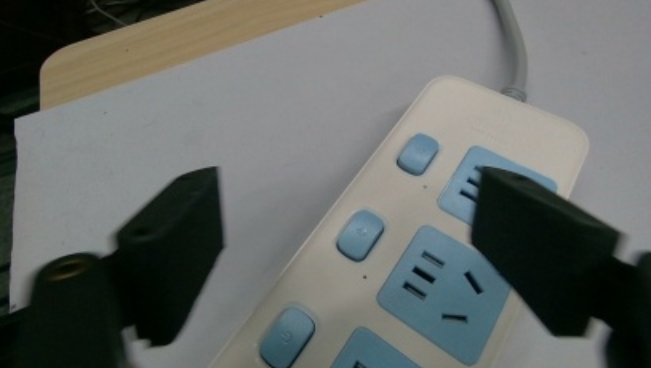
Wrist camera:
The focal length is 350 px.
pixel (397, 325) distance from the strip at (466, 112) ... 0.092m.
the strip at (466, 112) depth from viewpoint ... 0.147m.
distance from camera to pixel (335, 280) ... 0.116m.
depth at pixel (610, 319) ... 0.063m.
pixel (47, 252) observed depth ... 0.162m.
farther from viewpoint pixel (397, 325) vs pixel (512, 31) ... Pixel (512, 31).
